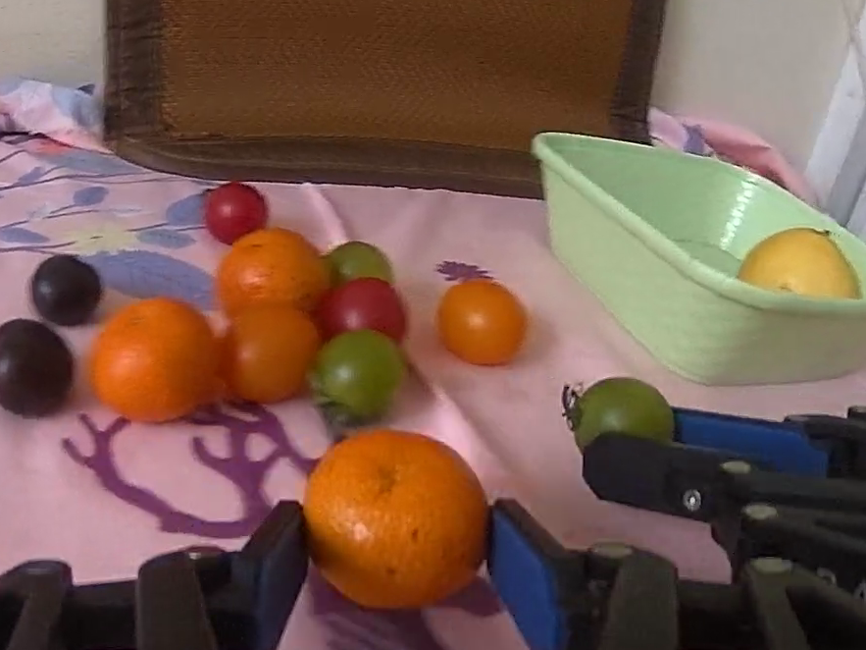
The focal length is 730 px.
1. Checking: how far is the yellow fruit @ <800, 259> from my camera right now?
roughly 11.3 inches
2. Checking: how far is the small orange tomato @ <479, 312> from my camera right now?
roughly 10.0 inches
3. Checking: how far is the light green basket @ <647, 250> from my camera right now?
roughly 10.8 inches
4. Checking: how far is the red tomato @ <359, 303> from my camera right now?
roughly 9.3 inches
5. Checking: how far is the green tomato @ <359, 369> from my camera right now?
roughly 8.3 inches
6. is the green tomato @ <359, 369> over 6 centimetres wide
no
